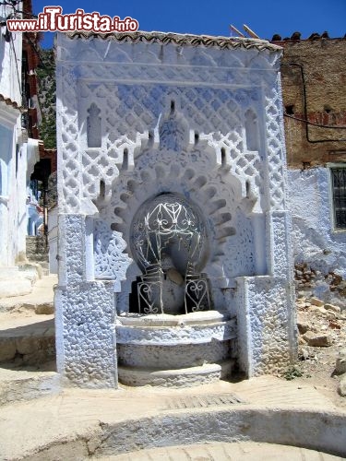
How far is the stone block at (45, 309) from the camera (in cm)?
748.8
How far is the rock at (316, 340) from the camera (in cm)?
616.8
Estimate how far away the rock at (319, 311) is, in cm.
779.3
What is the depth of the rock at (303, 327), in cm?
654.3
